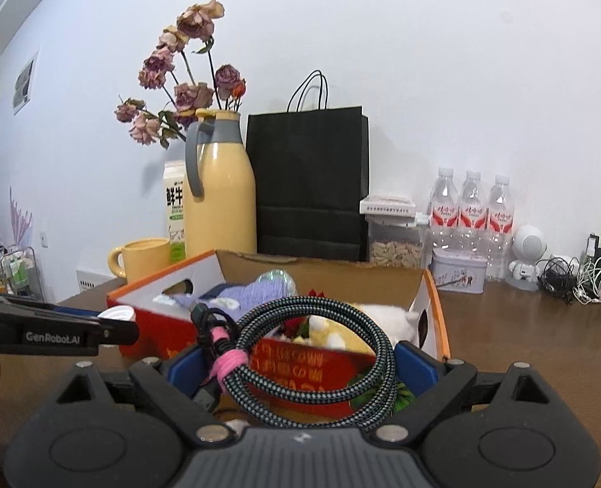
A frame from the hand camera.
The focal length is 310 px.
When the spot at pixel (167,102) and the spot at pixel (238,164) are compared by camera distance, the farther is the spot at pixel (167,102).
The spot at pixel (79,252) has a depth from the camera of 109 cm.
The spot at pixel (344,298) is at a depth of 43 cm.
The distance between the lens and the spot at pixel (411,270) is 39 cm.
